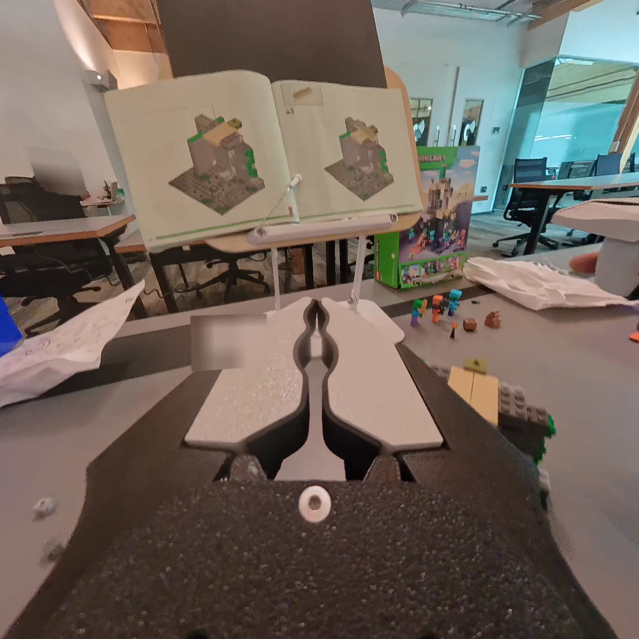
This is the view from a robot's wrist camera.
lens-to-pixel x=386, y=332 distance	42.9 cm
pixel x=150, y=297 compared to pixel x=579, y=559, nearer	pixel x=579, y=559
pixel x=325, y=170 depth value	35.7 cm
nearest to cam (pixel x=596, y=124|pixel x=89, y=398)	pixel x=89, y=398
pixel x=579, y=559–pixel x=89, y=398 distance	48.5 cm
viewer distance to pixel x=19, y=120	294.9 cm
